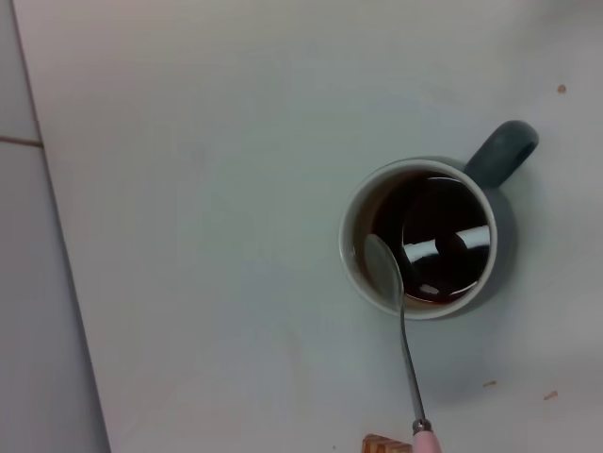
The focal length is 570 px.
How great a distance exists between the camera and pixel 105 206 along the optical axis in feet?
1.501

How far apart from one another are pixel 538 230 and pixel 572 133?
0.058m

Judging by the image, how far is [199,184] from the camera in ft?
1.395

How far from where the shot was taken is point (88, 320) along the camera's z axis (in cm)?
46.4

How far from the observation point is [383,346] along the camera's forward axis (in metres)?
0.373

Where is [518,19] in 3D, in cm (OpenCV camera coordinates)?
(13.2, -12.4, 34.2)

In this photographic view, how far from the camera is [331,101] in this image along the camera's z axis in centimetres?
38.5

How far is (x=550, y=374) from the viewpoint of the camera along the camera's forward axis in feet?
1.100

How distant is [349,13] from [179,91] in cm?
13.8

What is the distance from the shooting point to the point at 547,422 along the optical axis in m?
0.336

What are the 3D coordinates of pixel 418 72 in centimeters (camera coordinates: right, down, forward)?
(7.8, -9.9, 36.3)

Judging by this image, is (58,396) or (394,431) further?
(58,396)

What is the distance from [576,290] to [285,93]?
0.724ft

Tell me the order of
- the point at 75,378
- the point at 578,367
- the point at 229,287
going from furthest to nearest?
1. the point at 75,378
2. the point at 229,287
3. the point at 578,367

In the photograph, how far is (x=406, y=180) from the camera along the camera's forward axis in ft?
1.054

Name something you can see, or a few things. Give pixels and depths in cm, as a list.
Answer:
- dark liquid [444, 245]: 34.6 cm

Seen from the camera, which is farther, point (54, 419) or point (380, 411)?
point (54, 419)

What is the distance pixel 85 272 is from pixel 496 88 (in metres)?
0.334
